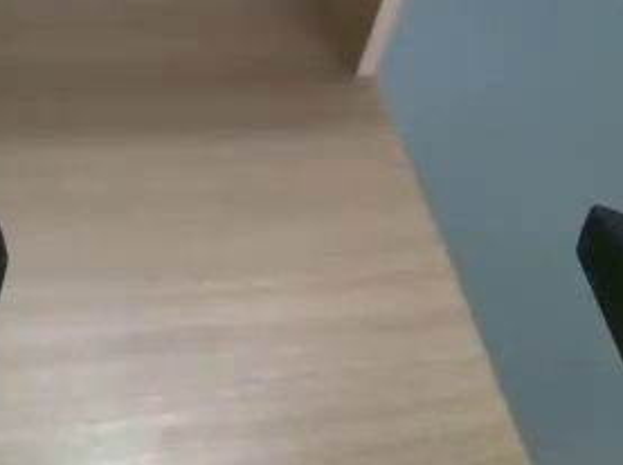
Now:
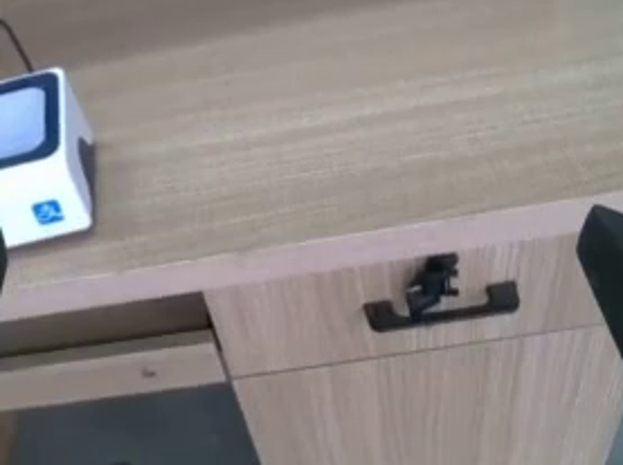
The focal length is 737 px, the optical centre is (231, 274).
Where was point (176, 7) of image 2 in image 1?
out of view
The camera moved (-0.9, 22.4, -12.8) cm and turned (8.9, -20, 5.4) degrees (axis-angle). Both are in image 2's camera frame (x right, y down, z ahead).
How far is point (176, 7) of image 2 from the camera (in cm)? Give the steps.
In image 1: out of view, so can't triangulate
Estimated depth ≈ 72.3 cm
